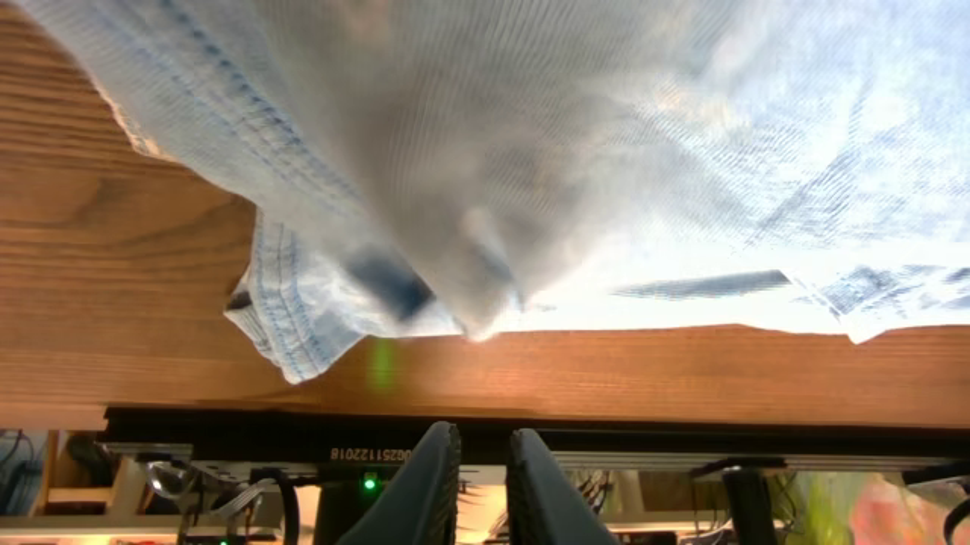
sideways offset the fabric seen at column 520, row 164 vs gripper
Answer: right: 0.7 cm
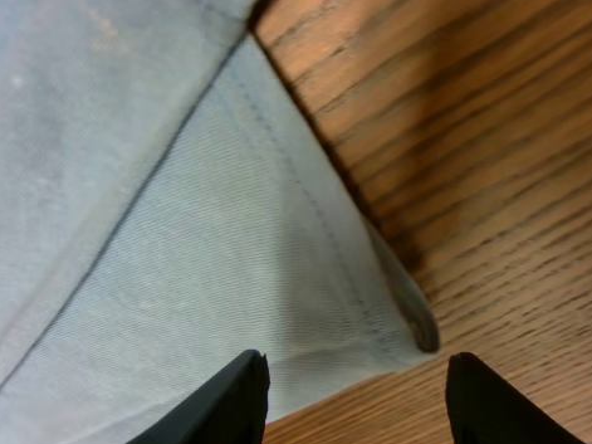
sideways offset the fabric seen at column 162, row 232 vs gripper
(A) left: 5.8 cm (B) right: 5.8 cm
Answer: (A)
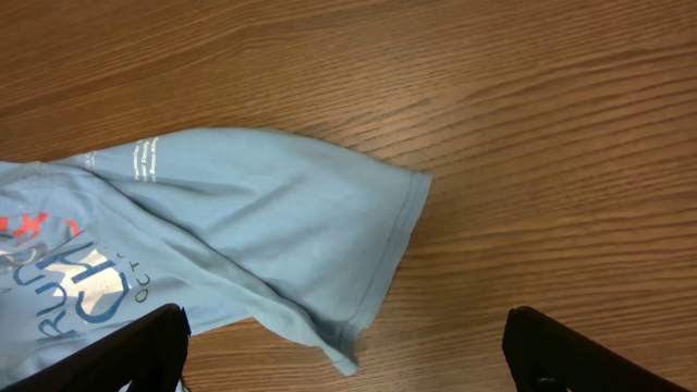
sideways offset the fabric seen at column 241, row 223 vs gripper
(A) left: 9.8 cm (B) right: 9.8 cm
Answer: (A)
